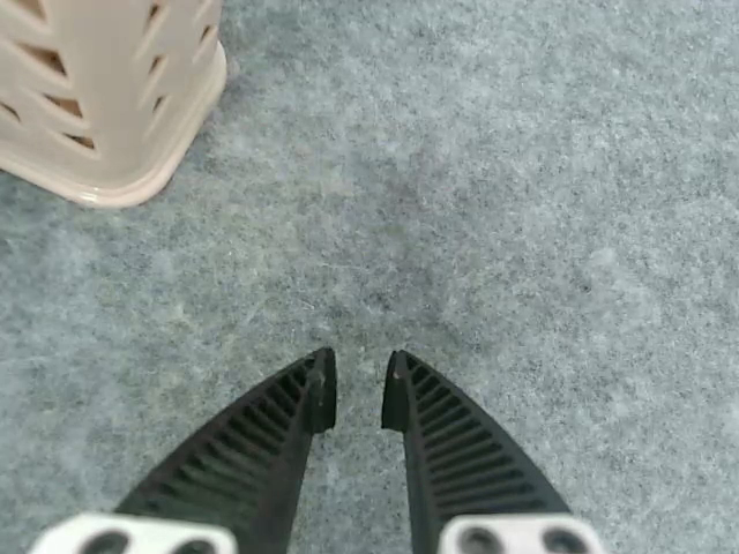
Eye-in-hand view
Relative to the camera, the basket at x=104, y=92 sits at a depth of 4.2 in.
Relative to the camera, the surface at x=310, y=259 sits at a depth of 6.6 in.
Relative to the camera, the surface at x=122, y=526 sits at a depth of 2.8 in.
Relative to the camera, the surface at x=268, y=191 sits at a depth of 6.6 in.
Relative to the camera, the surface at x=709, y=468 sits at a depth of 7.7 in.
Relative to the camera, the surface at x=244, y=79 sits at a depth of 7.0 in.
